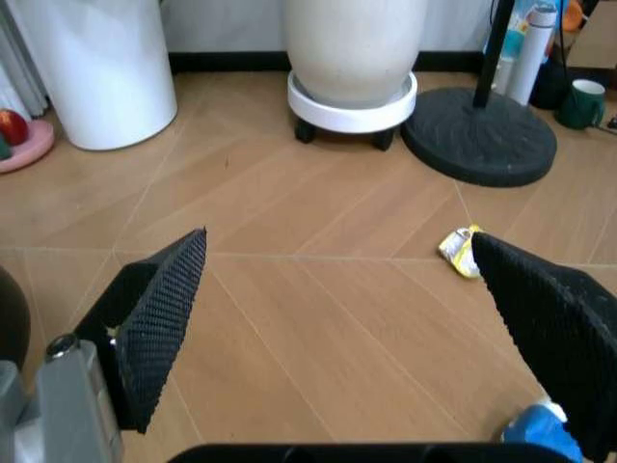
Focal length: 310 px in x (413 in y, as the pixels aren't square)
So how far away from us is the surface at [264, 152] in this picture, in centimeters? 90.1
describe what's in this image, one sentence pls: A gripper's two black textured fingers are over a floor with a couple of small pieces of litter, with a white bin, a large pot on a wheeled stand, a round black base with a pole, and some bottles and a mug near the wall.
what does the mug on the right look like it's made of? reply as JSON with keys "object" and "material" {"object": "mug", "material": "ceramic"}
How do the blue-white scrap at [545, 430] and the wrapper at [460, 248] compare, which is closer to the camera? blue-white scrap
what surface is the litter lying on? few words wood-look floor, indoors
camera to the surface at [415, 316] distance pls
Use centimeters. 55.6
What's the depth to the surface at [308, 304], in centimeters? 57.8
